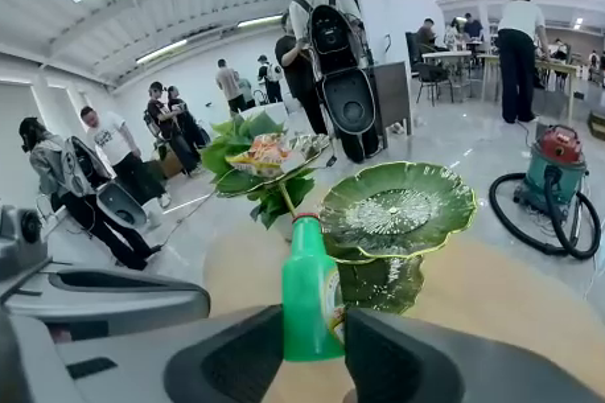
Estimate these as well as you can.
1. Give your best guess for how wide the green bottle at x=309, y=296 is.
33 millimeters
